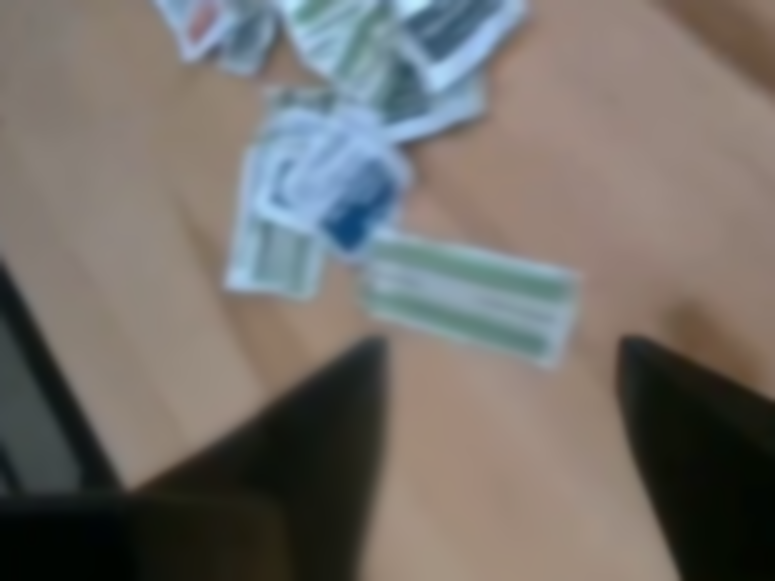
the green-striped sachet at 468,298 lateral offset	0.005 m to the left
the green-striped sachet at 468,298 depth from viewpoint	0.222 m
